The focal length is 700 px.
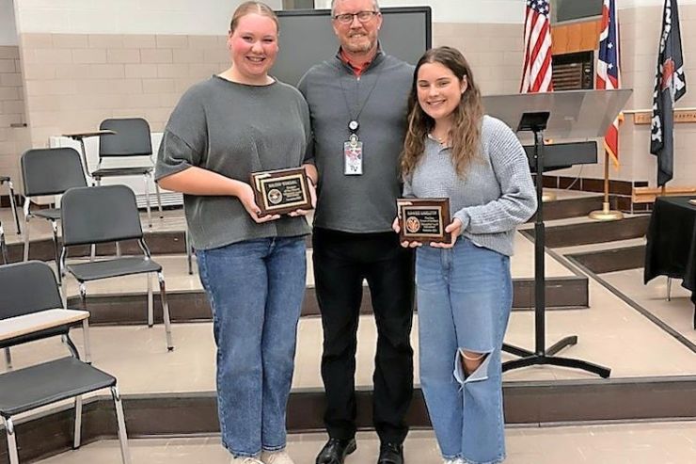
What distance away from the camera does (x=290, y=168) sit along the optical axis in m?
2.15

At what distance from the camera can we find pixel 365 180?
88.0 inches

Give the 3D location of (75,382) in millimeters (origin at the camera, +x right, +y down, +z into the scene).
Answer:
(-904, 499, 2312)

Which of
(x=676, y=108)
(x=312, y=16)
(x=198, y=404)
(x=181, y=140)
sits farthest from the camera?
(x=676, y=108)

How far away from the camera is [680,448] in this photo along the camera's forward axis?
106 inches

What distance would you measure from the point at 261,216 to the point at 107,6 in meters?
5.35

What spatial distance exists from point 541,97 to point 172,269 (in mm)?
2843

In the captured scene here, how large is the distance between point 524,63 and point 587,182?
1.33 metres

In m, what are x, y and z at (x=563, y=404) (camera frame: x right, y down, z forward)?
(0.91, 0.72, 2.93)

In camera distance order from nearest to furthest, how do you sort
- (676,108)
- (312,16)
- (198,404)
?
(198,404) → (312,16) → (676,108)

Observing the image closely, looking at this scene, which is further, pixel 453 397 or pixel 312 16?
pixel 312 16

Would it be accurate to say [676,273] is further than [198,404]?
Yes

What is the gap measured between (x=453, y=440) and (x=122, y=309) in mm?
2442

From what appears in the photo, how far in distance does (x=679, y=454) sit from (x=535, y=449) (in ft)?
1.73

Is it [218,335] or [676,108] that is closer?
[218,335]

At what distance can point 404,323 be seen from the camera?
2385mm

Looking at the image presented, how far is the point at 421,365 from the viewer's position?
2271 mm

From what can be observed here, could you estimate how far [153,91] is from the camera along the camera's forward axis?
6.84 meters

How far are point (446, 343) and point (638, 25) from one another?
509cm

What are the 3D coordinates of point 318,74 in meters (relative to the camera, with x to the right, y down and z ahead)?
(-0.10, -0.52, 2.31)

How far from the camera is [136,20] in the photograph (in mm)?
6695

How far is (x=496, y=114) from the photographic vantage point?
9.32ft

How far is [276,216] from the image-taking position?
2.09 m
